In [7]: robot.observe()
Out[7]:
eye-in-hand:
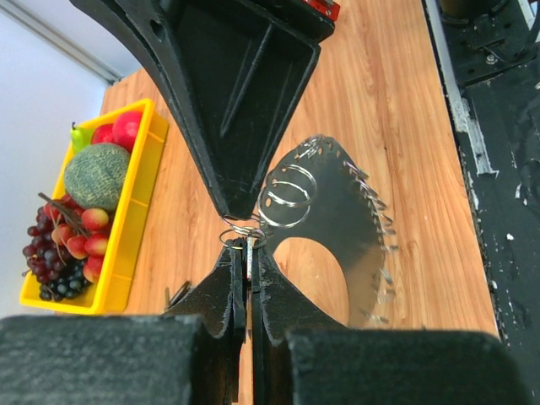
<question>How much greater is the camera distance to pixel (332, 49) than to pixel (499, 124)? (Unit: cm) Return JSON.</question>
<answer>{"value_cm": 15.5}</answer>
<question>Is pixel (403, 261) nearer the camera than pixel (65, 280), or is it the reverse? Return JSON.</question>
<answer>{"value": "pixel (403, 261)"}</answer>
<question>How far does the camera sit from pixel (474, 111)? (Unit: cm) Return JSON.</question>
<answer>{"value_cm": 38.3}</answer>
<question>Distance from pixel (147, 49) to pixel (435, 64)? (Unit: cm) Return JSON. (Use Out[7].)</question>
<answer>{"value_cm": 38.0}</answer>
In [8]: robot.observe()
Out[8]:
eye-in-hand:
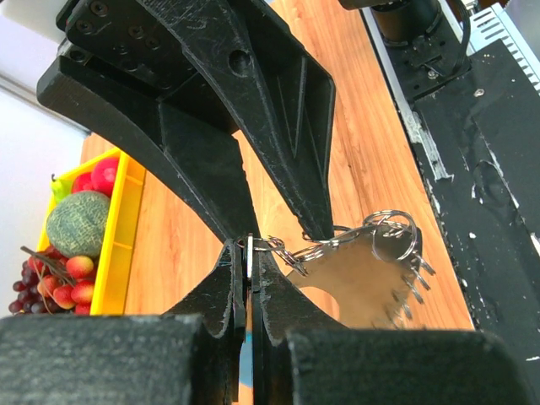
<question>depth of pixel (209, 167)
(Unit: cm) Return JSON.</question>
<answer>{"value_cm": 17.3}</answer>
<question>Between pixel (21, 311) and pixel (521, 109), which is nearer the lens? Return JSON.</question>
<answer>{"value": "pixel (521, 109)"}</answer>
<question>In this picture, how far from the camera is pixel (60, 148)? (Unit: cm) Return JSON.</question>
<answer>{"value_cm": 86.2}</answer>
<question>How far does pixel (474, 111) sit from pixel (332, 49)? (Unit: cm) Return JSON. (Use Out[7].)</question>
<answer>{"value_cm": 21.9}</answer>
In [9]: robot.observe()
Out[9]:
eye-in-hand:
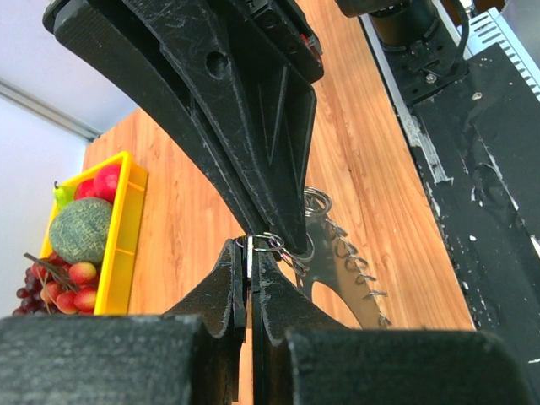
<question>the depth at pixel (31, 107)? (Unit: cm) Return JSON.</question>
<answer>{"value_cm": 82.9}</answer>
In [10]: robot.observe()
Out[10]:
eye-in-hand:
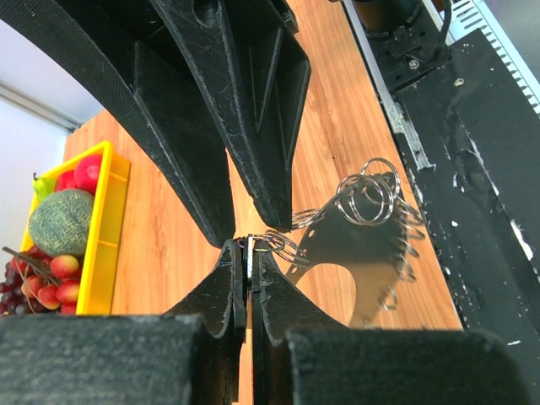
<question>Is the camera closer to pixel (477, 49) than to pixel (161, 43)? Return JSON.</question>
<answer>{"value": false}</answer>
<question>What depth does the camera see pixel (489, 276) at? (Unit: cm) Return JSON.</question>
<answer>{"value_cm": 31.3}</answer>
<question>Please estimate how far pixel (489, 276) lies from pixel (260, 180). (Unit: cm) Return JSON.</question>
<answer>{"value_cm": 27.1}</answer>
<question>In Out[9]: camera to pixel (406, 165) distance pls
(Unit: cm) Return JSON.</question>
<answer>{"value_cm": 40.5}</answer>
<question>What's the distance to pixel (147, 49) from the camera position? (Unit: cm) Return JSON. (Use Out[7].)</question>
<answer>{"value_cm": 14.6}</answer>
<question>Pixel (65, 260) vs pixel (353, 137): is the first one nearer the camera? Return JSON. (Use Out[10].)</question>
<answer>{"value": false}</answer>
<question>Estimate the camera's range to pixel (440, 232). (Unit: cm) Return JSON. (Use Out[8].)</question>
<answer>{"value_cm": 35.8}</answer>
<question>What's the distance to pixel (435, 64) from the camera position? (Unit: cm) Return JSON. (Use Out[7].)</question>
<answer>{"value_cm": 42.6}</answer>
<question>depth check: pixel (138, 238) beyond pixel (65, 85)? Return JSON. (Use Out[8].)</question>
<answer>{"value": true}</answer>
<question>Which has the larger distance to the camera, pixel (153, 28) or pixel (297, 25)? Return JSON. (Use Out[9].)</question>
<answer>{"value": "pixel (297, 25)"}</answer>
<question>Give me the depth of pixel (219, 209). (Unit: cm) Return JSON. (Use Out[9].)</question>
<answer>{"value_cm": 54.6}</answer>
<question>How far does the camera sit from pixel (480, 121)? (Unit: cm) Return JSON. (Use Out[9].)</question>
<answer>{"value_cm": 37.3}</answer>
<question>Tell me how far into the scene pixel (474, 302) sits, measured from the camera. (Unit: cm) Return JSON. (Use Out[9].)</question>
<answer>{"value_cm": 32.3}</answer>
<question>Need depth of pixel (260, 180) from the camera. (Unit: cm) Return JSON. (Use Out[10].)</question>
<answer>{"value_cm": 13.1}</answer>
